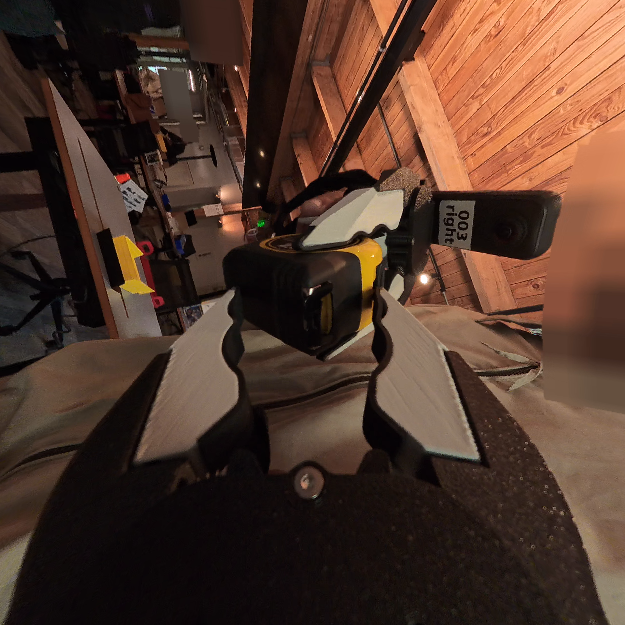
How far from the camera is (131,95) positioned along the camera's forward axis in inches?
145.26

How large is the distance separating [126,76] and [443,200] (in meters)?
5.571

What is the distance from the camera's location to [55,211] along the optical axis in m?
1.084

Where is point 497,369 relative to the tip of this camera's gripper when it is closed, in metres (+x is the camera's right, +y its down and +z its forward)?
(0.195, 0.074, 0.124)

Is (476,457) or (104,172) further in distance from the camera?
(104,172)

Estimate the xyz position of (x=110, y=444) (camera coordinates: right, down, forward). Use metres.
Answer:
(-0.047, 0.031, 0.062)

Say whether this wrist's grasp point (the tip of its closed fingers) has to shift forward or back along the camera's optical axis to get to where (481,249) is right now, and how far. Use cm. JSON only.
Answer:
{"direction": "forward", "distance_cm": 5.7}

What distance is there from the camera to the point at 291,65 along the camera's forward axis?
3566mm

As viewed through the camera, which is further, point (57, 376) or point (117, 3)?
point (117, 3)

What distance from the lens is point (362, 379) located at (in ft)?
0.872

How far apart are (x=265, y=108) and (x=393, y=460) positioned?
17.039ft

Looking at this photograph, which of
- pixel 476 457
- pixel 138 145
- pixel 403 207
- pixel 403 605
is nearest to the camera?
pixel 403 605

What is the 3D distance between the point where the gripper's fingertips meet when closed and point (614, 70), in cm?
246.6

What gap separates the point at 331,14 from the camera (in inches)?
121.82

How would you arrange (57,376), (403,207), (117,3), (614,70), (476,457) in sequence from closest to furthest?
(476,457) → (403,207) → (57,376) → (614,70) → (117,3)

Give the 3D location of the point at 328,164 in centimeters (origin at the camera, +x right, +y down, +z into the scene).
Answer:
(21.3, -199.4, 353.4)

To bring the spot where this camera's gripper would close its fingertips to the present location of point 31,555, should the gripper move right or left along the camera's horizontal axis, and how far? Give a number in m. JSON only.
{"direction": "left", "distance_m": 0.049}

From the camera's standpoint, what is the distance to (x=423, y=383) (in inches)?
3.05

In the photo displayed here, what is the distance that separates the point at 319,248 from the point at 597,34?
254.7cm

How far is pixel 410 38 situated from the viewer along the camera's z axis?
2.053 m

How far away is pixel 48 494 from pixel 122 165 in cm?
463.5

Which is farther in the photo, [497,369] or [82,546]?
[497,369]

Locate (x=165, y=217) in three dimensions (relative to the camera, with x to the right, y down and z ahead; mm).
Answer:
(-2515, -1620, 4477)

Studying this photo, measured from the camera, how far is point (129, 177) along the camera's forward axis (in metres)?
2.572

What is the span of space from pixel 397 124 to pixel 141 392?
11.856 ft

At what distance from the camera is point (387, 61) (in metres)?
2.246

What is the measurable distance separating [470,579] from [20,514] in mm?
261
